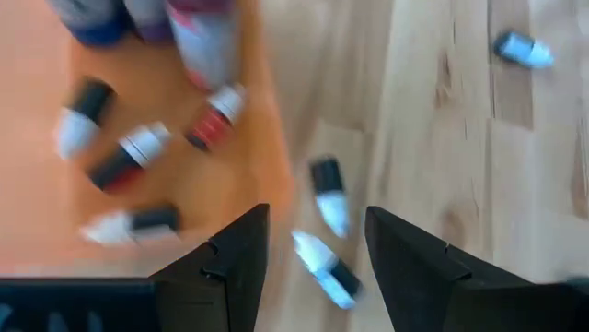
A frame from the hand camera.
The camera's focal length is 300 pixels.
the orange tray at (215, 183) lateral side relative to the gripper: Left.
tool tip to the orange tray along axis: 0.077 m.
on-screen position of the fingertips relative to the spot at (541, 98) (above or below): Below.
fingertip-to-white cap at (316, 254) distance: 0.070 m.
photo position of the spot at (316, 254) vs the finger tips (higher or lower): Lower.
